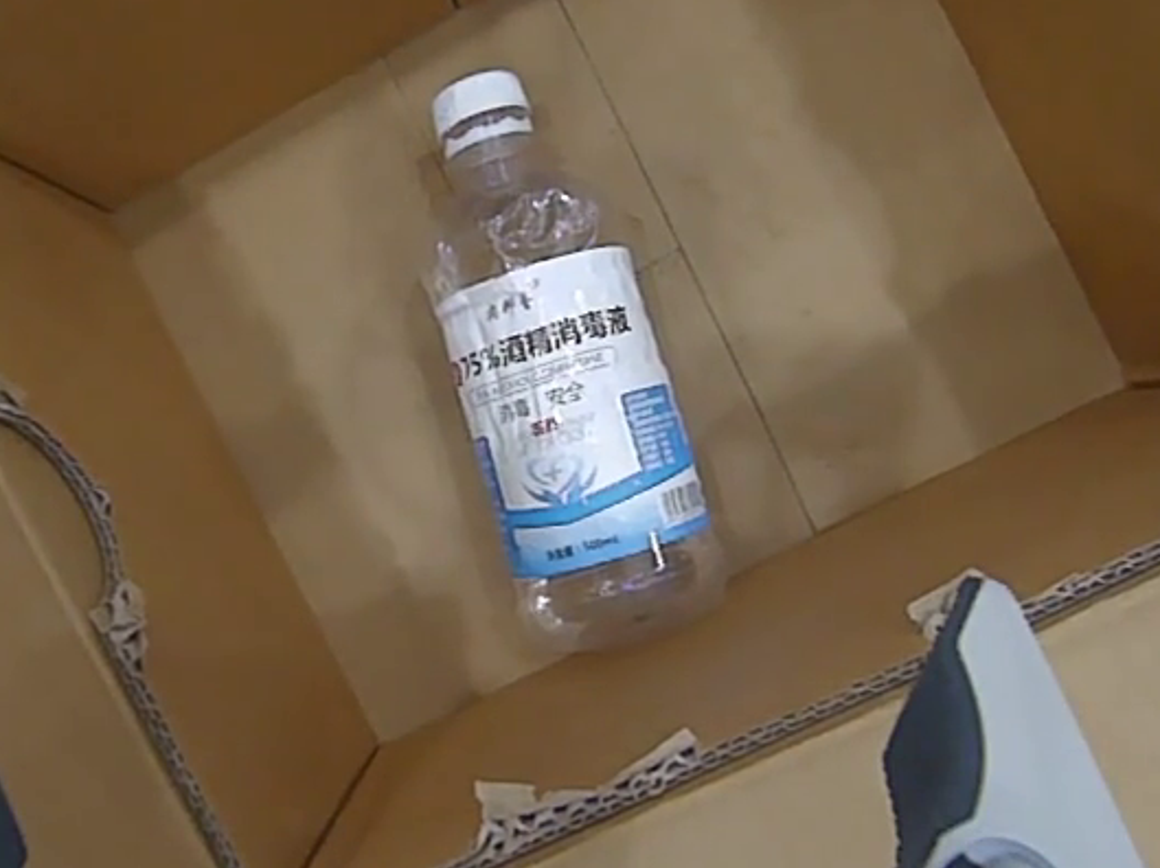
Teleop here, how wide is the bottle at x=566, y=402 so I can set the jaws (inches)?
2.4 in
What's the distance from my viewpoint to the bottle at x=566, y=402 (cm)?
30.9 cm
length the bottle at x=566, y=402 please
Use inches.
7.1 in
